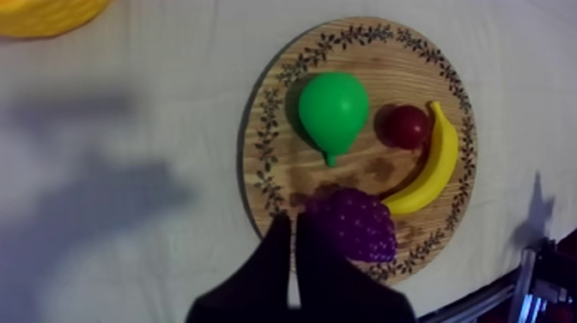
Give me the depth of pixel (568, 223). Give it in cm. Reply in plain English. About 54.9 cm.
Give me the depth of the grapes at (354, 225). Give it in cm. Reply in plain English. About 32.9 cm.
Give me the depth of pixel (141, 95). Give it in cm. Reply in plain English. About 30.9 cm.
Give me the depth of pixel (395, 274). Give it in cm. Reply in plain English. About 38.9 cm.
Give me the depth of pixel (191, 63). Give it in cm. Reply in plain English. About 32.2 cm.
Give me the depth of pixel (121, 142). Give it in cm. Reply in plain English. About 30.4 cm.
How far is the grapes at (354, 225) to pixel (121, 142)? Give it in cm. Reply in plain English. approx 25.0 cm
